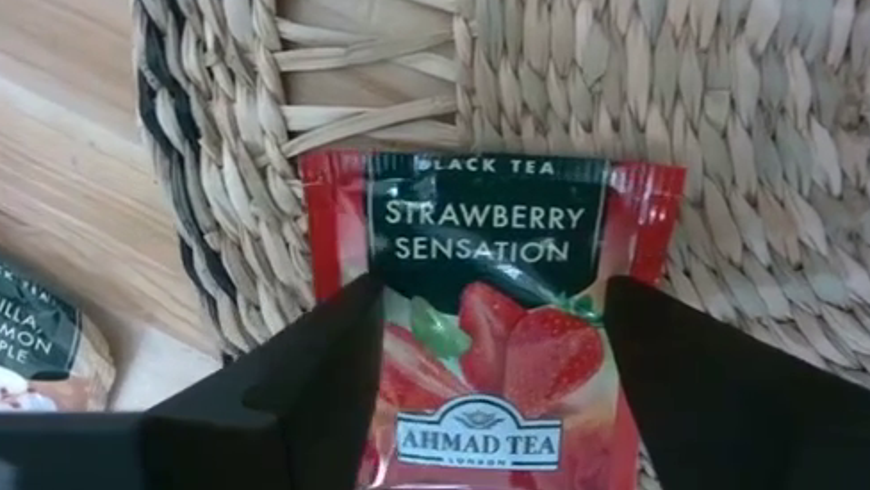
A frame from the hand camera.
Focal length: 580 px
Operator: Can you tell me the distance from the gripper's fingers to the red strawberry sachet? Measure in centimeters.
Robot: Roughly 2 cm.
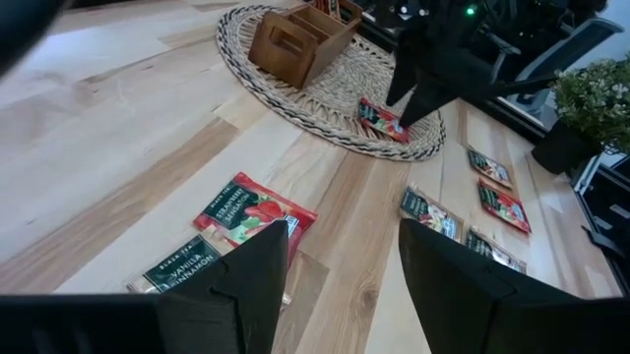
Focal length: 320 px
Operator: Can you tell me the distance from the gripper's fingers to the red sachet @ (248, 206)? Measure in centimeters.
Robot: Roughly 16 cm.
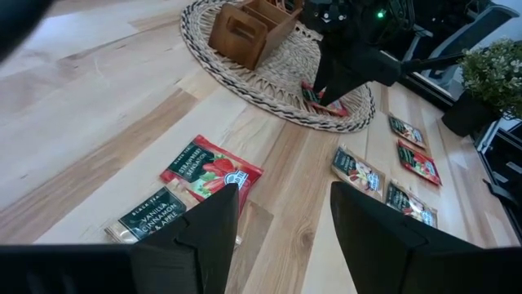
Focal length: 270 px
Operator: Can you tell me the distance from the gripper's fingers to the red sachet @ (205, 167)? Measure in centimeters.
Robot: Roughly 15 cm.
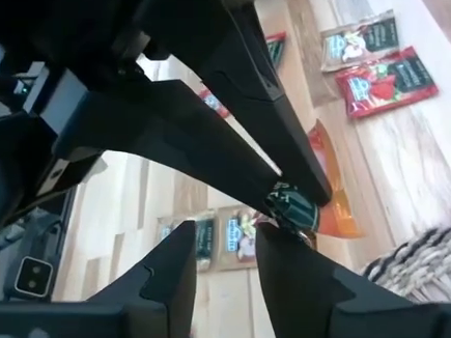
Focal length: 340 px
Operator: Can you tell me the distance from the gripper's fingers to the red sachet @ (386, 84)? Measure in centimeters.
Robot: Roughly 30 cm.
